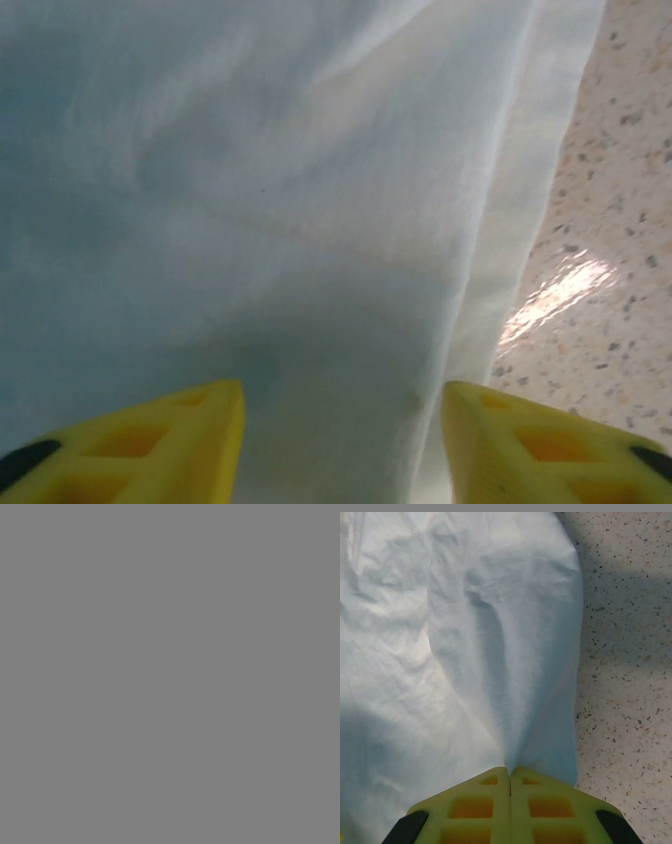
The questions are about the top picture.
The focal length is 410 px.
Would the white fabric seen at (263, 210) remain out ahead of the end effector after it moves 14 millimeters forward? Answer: Yes
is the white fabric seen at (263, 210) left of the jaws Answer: Yes
